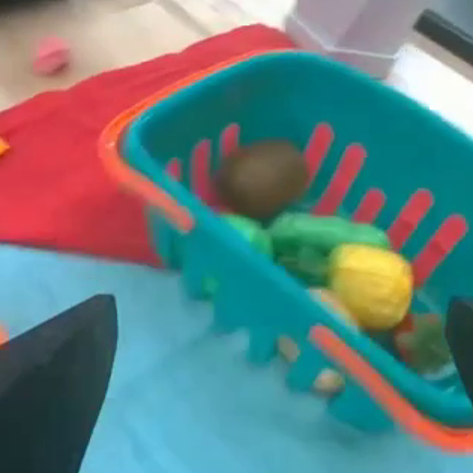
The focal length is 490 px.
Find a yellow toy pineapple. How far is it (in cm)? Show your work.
Position in the image: (371, 274)
Edge pixels: (370, 247), (370, 329)
Apparent size = 329 − 247 = 82 px
True size ≈ 4.8 cm
Depth = focal length × true size / apparent size = 490 × 4.8 / 82 = 28.7 cm
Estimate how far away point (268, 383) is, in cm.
27.3
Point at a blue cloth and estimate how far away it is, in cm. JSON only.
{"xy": [210, 437], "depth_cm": 25.0}
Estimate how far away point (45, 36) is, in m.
0.436
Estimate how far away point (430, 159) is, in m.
0.297
